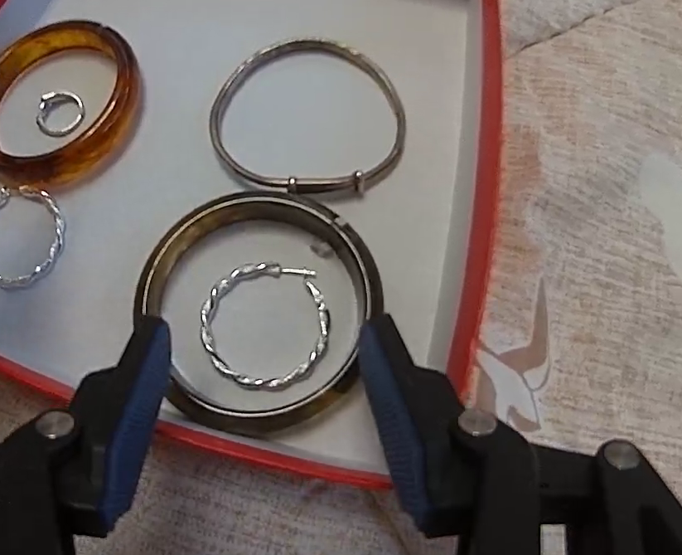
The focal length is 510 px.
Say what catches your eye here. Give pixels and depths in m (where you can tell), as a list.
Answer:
- thin silver bangle (308, 114)
- amber bangle (124, 117)
- small silver ring (60, 114)
- dark bangle (257, 216)
- red box (490, 100): 0.150 m
- twisted hoop (265, 328)

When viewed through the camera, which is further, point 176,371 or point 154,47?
point 154,47

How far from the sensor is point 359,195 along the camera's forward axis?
169mm

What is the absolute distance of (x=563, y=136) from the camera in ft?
0.562

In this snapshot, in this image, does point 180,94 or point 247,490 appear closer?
point 247,490

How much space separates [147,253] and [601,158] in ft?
0.542

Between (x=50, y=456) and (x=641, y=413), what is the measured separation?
0.161 metres

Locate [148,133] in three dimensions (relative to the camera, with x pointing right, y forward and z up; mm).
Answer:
(-70, 170, 52)

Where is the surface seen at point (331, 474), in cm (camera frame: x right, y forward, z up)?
(-0.1, 11.4, -4.6)

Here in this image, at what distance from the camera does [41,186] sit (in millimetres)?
160

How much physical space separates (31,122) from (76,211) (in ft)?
0.157

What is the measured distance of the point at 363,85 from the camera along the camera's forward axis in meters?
0.182

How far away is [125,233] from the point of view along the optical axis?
0.159m

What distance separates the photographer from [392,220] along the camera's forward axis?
0.167 metres

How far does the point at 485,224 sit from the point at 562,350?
5.0cm

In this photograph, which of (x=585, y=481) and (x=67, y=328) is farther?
(x=67, y=328)

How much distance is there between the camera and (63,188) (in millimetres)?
162

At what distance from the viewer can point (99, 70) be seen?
17.6 centimetres
